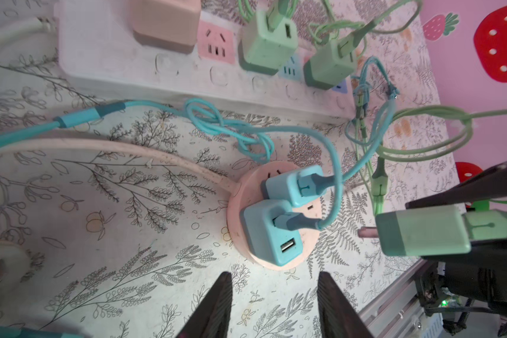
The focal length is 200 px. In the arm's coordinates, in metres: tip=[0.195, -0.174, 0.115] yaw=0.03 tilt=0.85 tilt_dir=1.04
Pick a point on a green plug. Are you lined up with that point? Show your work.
Green plug: pixel (424, 230)
Going straight down, the gripper lands at: (211, 251)
Gap right in the picture ≈ 0.090 m
Gap up in the picture ≈ 0.021 m
Picture right, in the arm's axes = (cos(yaw), sin(yaw)) = (cos(0.03), sin(0.03)) = (1.000, 0.030)
Picture up, in the arm's axes = (-sin(yaw), cos(yaw)) = (-0.030, 1.000)
Move = gap right · picture right + gap up · picture up = 0.090 · (1.000, 0.030) + 0.021 · (-0.030, 1.000) = (0.089, 0.024) m
New position = tip + move = (0.195, -0.174) + (0.089, 0.024) = (0.284, -0.150) m
Length of the move = √(0.089² + 0.024²) = 0.092 m
Lined up (within 0.02 m)? 0.092 ≥ 0.02, so no
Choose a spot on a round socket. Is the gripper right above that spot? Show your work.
Round socket: pixel (237, 198)
Going straight down, the gripper lands at: (211, 251)
Gap right in the picture ≈ 0.014 m
Gap up in the picture ≈ 0.045 m
Picture right, in the arm's axes = (cos(yaw), sin(yaw)) = (cos(0.03), sin(0.03)) = (1.000, 0.030)
Picture up, in the arm's axes = (-sin(yaw), cos(yaw)) = (-0.030, 1.000)
Move = gap right · picture right + gap up · picture up = 0.014 · (1.000, 0.030) + 0.045 · (-0.030, 1.000) = (0.013, 0.045) m
New position = tip + move = (0.195, -0.174) + (0.013, 0.045) = (0.208, -0.129) m
Length of the move = √(0.013² + 0.045²) = 0.047 m
Lined up (within 0.02 m)? 0.047 ≥ 0.02, so no
